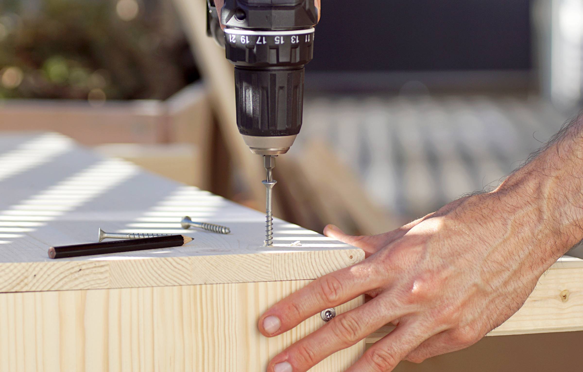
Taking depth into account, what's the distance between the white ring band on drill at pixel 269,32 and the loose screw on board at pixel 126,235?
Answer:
17.1 centimeters
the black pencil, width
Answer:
0.8 centimeters
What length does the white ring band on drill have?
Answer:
5.6 centimeters
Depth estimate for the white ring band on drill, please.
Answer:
58.8 centimeters
